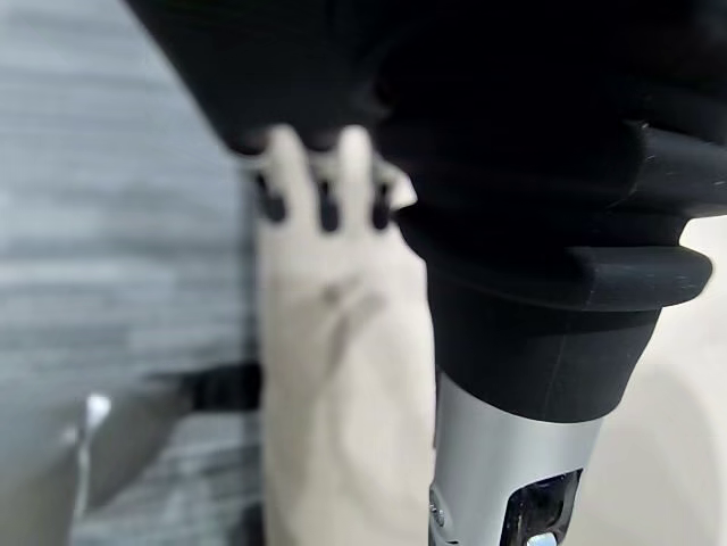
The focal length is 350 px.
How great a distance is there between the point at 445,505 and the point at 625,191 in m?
0.097

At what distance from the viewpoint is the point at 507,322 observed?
8.4 cm

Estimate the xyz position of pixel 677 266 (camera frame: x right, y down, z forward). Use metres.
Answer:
(0.061, -0.005, 0.071)

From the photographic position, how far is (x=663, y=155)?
6.1 centimetres

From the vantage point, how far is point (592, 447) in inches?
3.93

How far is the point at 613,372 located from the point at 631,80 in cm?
6.3

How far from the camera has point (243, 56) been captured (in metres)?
0.073

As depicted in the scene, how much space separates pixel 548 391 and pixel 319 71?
90mm

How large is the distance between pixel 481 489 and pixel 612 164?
0.285ft

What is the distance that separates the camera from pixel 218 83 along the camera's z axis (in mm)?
79

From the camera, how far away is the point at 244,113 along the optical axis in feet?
0.290

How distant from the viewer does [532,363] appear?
8.5 cm

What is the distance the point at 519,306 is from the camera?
8.2 centimetres

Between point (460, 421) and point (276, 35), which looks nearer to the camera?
point (276, 35)

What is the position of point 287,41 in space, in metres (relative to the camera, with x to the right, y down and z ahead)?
(-0.016, -0.049, 0.070)

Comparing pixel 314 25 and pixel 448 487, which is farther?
pixel 448 487

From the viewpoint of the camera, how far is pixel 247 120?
0.091 metres

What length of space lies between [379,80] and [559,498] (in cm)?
11.5

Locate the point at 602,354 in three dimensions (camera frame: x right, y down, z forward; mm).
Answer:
(54, 14, 83)

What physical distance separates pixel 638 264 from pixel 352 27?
70 millimetres
